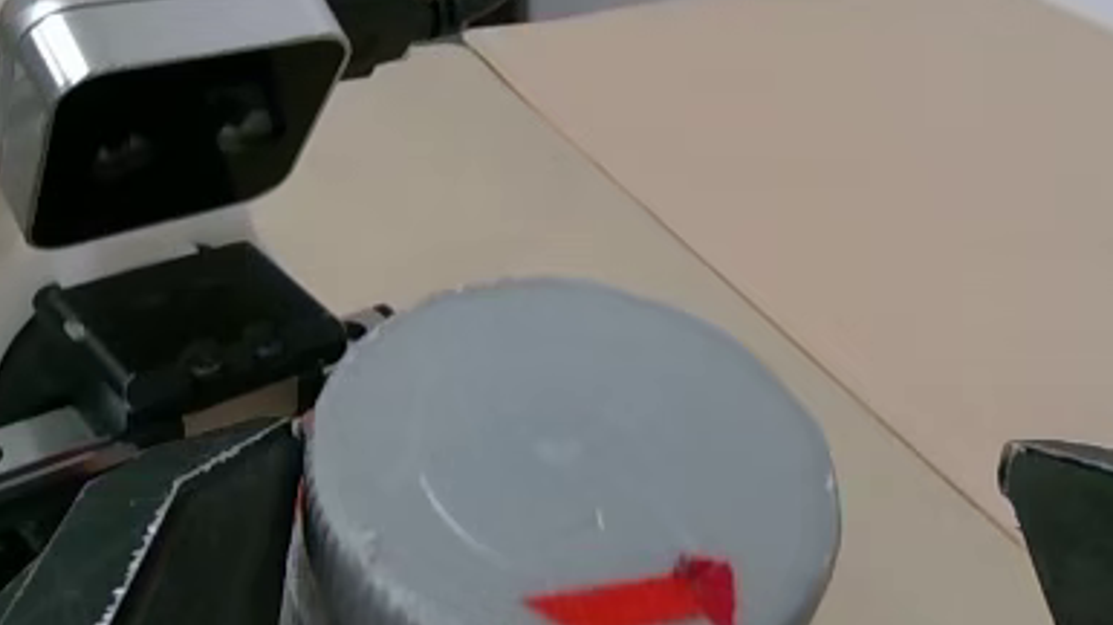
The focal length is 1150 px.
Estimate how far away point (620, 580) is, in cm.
8.6
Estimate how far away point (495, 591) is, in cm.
8.4
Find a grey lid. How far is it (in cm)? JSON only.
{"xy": [565, 487], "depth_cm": 9.3}
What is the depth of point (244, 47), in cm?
13.9
